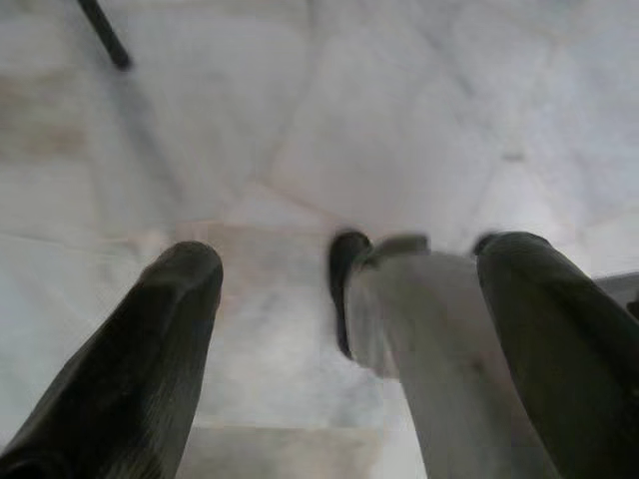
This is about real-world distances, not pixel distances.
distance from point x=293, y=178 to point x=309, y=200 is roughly 3.8 cm
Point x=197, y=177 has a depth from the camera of 56.8 cm.
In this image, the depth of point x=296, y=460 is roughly 62.9 cm.
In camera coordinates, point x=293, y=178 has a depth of 57.7 cm.
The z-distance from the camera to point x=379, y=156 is 57.8 cm.
